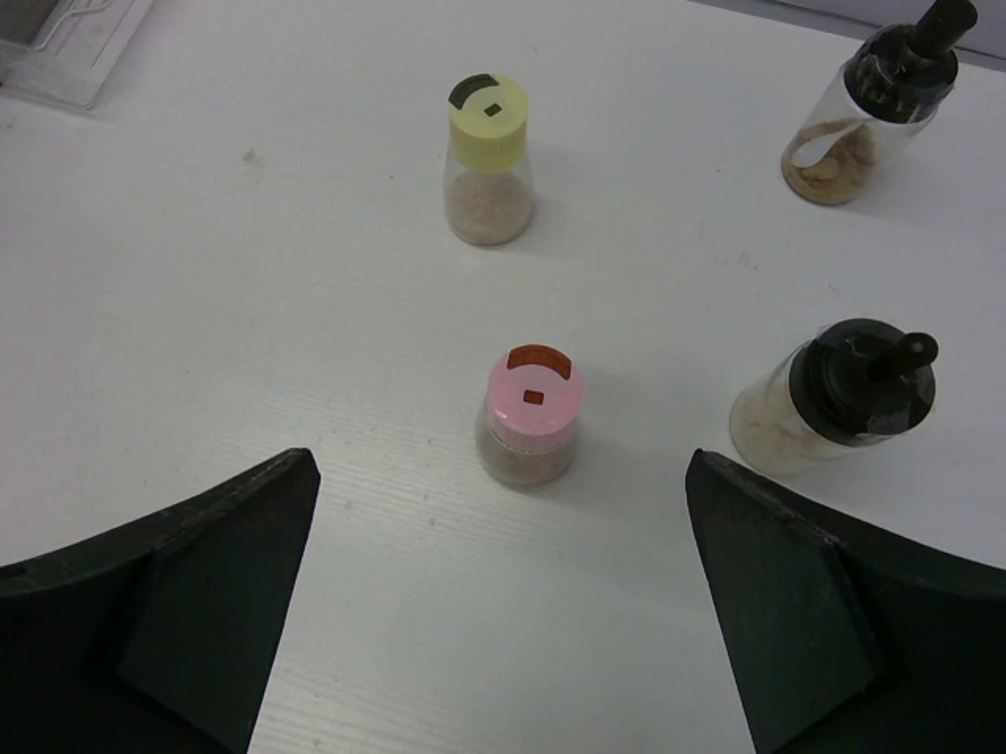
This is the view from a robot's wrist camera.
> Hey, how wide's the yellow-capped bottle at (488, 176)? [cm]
5.0 cm.
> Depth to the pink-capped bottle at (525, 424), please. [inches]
11.4 in.
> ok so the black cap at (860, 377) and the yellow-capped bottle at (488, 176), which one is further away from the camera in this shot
The yellow-capped bottle.
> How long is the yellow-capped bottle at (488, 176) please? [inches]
4.4 in.
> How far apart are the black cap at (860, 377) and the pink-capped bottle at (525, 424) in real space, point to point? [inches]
6.4 in.
